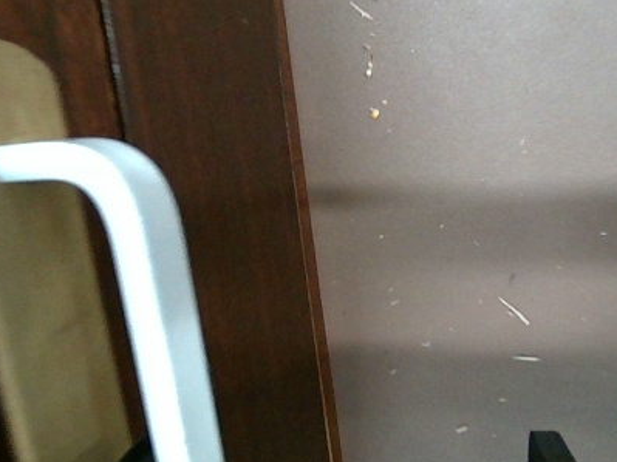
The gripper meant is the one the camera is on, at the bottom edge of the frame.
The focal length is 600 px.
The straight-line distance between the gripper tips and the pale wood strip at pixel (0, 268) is 3.8in.
